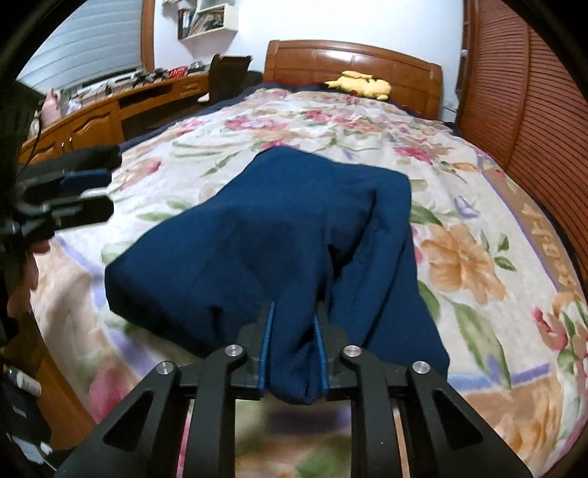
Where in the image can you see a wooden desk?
[110, 110]

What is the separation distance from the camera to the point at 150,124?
1.135m

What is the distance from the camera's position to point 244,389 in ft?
0.204

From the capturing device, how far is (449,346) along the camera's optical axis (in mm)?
161

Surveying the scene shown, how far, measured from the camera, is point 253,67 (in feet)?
4.907

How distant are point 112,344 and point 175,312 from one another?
0.116m

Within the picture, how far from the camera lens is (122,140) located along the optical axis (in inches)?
36.33

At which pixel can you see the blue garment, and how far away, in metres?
(279, 235), 0.145 metres

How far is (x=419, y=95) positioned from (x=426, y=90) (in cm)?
8.1

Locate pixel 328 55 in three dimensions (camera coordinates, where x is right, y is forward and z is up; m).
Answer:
(0.291, 1.262, 1.475)

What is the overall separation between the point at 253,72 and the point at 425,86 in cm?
135.8

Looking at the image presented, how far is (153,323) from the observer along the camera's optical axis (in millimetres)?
146

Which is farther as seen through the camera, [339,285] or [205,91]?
[205,91]

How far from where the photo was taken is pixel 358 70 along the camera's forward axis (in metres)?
1.264

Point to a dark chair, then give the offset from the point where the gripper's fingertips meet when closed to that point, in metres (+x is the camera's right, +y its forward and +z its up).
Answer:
(228,77), offset (-0.381, 0.934, 1.078)

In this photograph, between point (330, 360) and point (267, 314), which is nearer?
point (330, 360)

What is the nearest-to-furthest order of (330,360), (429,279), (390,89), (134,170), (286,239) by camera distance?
(330,360), (286,239), (429,279), (134,170), (390,89)

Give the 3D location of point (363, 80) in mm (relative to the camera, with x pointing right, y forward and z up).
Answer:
(517, 1226, 1186)

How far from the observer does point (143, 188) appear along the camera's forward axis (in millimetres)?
343

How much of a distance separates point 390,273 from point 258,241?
0.092m
